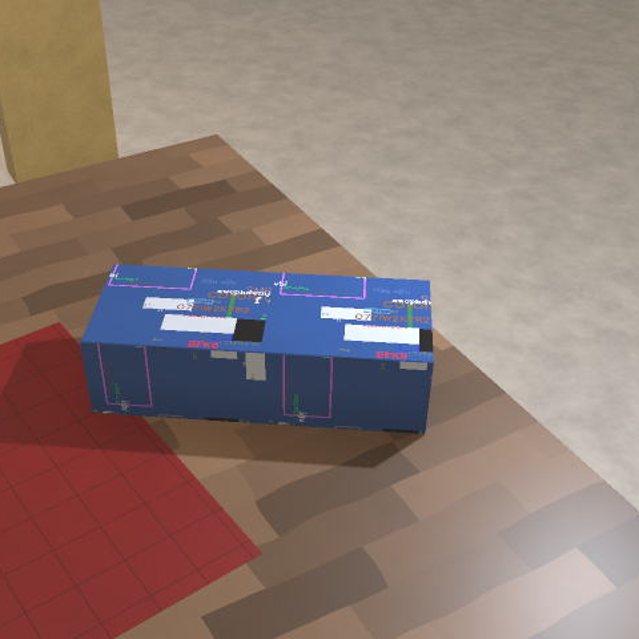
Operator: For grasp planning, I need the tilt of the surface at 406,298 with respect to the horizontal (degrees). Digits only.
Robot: 0
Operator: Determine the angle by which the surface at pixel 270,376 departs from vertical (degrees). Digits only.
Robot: 0
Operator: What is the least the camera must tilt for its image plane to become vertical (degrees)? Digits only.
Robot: 37
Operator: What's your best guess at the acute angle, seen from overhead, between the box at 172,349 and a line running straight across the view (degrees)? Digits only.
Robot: 4
